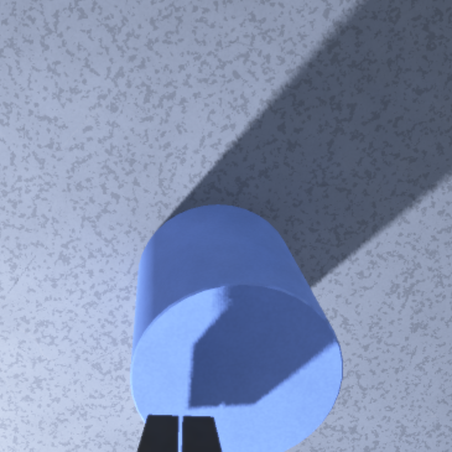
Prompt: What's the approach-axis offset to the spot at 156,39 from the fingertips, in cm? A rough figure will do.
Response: 7 cm more.

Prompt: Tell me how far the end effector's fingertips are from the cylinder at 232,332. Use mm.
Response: Estimated at 27 mm.

